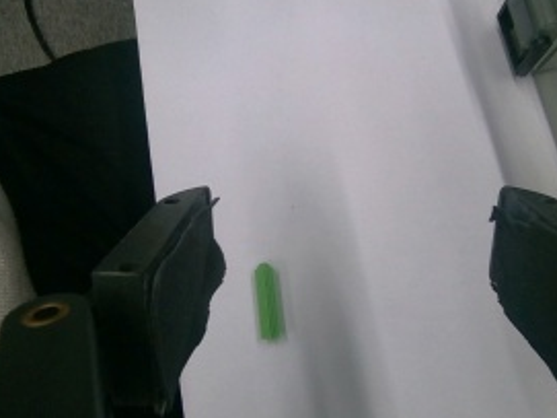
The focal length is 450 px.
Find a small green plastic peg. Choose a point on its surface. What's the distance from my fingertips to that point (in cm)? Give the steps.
Where the fingertips would meet: at (349, 213), depth ≈ 11.2 cm
Small green plastic peg: at (270, 301), depth ≈ 15.3 cm
Ahead = object depth - fingertip depth = 15.3 - 11.2 = 4.1 cm
Right of the fingertips ≈ -2.4 cm
Down from the fingertips ≈ 3.3 cm
Distance = sqrt(ahead^2 + right^2 + down^2) = sqrt(4.1^2 + (-2.4)^2 + 3.3^2) = 5.8 cm
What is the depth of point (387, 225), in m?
0.162
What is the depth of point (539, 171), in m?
0.166
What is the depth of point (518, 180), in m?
0.165
